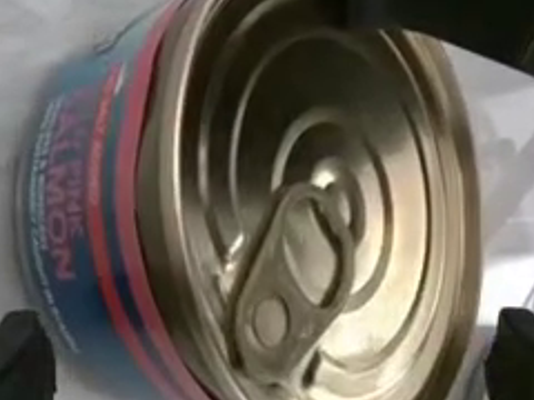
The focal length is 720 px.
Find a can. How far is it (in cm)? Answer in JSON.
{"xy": [252, 261], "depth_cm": 10.8}
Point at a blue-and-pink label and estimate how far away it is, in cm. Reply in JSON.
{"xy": [85, 272], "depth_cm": 11.0}
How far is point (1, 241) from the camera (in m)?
0.122
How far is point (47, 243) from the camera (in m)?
0.116
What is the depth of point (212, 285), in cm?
10.1
